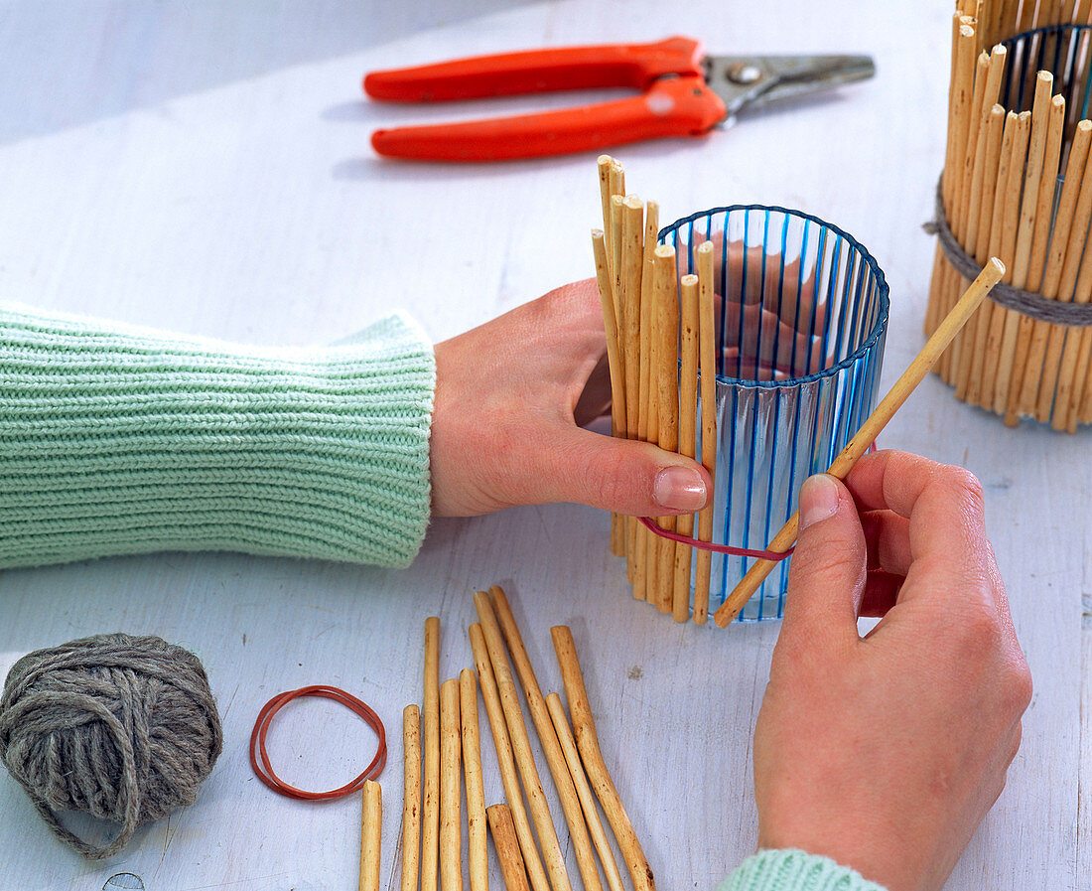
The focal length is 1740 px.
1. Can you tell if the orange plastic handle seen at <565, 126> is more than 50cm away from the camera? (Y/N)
Y
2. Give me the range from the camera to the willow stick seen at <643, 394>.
45.4cm
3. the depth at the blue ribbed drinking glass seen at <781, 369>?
51.2cm
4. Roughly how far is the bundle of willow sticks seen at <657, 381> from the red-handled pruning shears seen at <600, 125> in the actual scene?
22.5cm
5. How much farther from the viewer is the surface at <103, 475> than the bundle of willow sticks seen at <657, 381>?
7.0cm
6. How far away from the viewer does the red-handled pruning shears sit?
64.5cm
